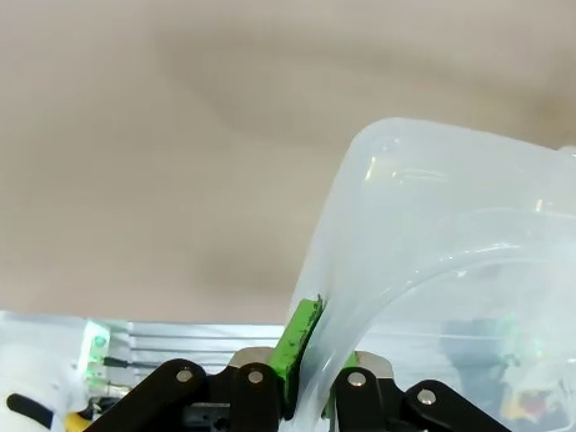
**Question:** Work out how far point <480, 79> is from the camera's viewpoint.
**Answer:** approx. 357mm

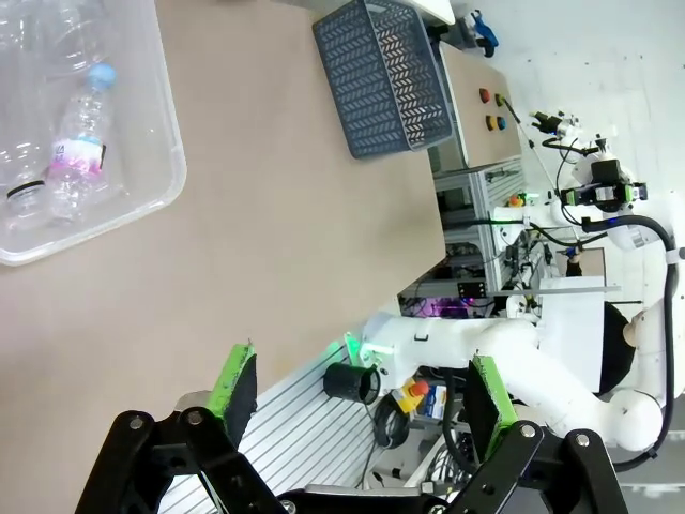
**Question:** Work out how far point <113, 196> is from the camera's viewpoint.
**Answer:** approx. 422mm

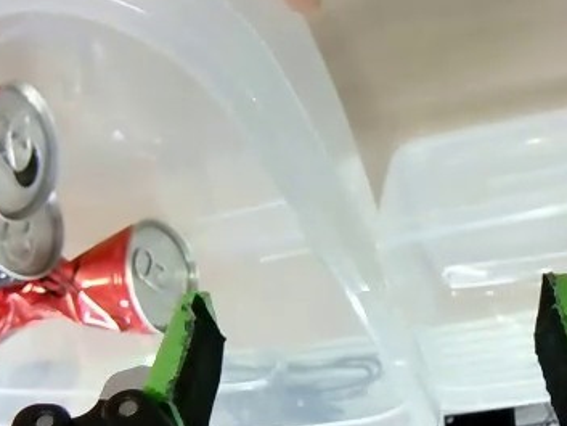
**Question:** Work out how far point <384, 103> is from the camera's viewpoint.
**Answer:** approx. 344mm

